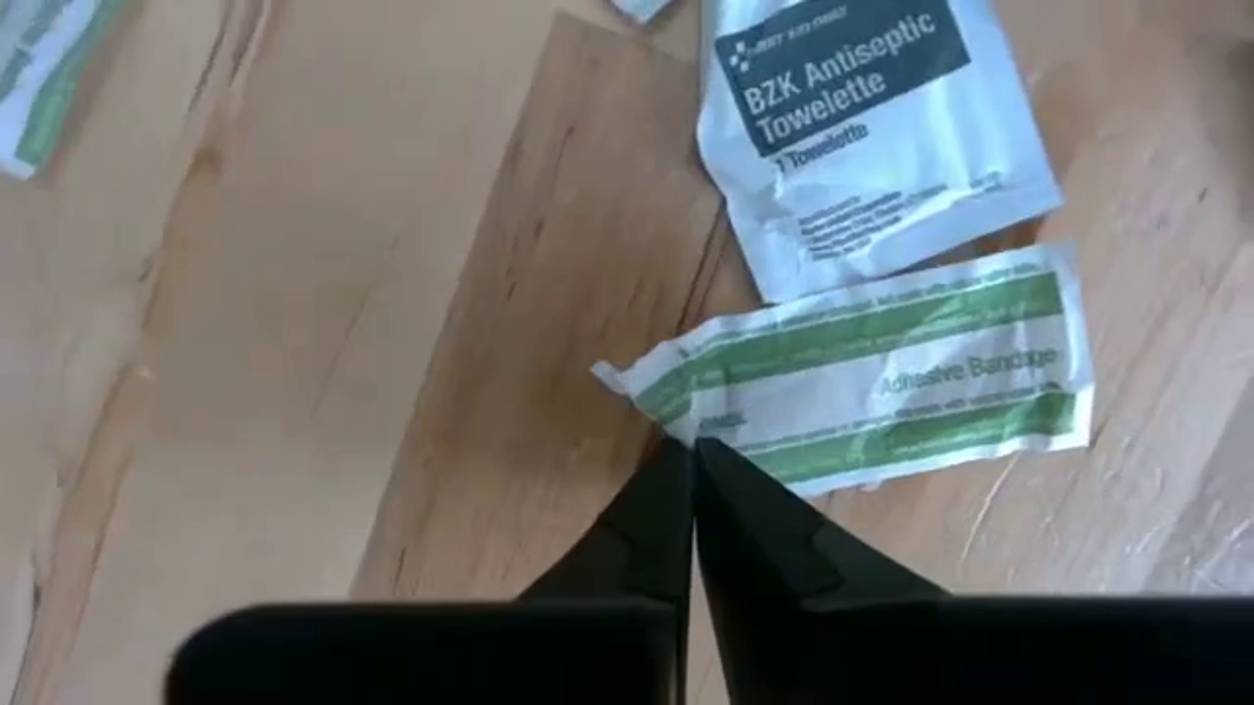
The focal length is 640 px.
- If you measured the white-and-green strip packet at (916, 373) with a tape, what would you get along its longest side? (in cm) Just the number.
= 7
